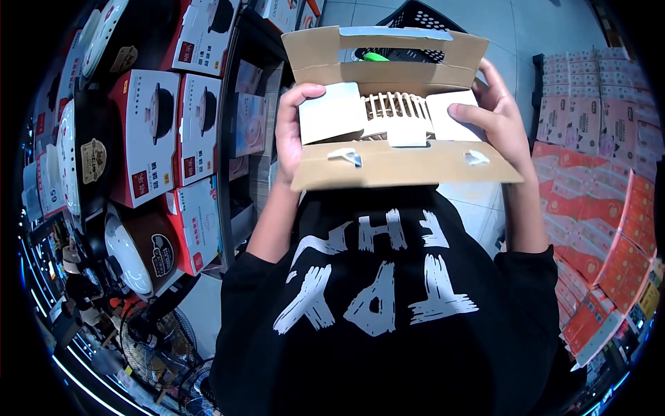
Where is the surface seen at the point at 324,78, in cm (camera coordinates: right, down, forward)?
(-2.1, -13.5, 19.0)

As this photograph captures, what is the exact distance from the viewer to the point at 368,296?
0.20 metres

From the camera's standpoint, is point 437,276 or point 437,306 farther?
point 437,276

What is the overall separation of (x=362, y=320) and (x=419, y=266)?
0.09 m

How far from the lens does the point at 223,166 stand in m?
0.49

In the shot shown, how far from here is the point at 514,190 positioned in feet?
0.68

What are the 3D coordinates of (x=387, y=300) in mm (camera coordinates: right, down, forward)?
(41, 89, 193)

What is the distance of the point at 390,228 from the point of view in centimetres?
28.8

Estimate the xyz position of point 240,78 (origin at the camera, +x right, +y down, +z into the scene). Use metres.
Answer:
(-0.370, -0.463, 0.582)

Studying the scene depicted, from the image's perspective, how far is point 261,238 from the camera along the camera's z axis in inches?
12.26

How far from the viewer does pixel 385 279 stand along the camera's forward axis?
0.22 meters

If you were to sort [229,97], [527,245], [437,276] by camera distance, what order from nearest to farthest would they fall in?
[437,276] → [527,245] → [229,97]

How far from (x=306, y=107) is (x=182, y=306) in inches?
38.10

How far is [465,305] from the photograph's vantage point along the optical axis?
0.555 feet

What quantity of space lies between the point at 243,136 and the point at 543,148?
1.74 meters

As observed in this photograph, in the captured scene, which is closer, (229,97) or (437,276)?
(437,276)

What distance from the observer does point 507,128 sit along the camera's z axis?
0.16 m

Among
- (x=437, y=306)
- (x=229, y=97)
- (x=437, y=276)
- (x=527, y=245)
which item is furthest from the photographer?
(x=229, y=97)

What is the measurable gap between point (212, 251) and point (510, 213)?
660 millimetres

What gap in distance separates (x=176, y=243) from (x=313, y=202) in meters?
0.34

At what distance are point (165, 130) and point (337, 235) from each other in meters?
0.37

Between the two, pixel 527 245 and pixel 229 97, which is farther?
pixel 229 97

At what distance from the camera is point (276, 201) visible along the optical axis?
0.29 metres
